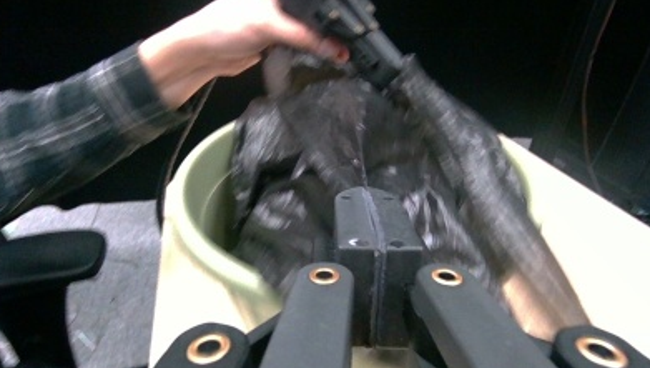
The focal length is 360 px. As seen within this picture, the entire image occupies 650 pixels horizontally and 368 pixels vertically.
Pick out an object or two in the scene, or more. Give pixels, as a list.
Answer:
- taut bag [464, 157]
- bin [200, 215]

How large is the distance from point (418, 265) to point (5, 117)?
1.308 feet

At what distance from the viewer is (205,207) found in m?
0.24

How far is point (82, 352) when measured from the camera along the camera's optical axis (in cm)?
106.7

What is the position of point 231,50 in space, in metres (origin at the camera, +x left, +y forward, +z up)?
(0.078, 0.306, 0.112)

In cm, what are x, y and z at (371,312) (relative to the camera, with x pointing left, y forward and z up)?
(-1.1, 8.2, -2.9)

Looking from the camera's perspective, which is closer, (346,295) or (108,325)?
(346,295)

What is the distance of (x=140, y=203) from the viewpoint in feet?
5.44

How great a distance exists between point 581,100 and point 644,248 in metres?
1.32

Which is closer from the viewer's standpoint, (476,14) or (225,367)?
(225,367)

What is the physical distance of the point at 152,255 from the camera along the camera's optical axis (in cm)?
139.8

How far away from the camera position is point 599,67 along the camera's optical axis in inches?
55.35

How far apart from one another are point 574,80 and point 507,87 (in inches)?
9.65

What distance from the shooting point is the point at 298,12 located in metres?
0.27

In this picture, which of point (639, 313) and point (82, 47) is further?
point (82, 47)

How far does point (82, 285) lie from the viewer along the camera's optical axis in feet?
4.18

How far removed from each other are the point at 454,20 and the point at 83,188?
146.4 cm

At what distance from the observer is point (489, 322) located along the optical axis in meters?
0.06
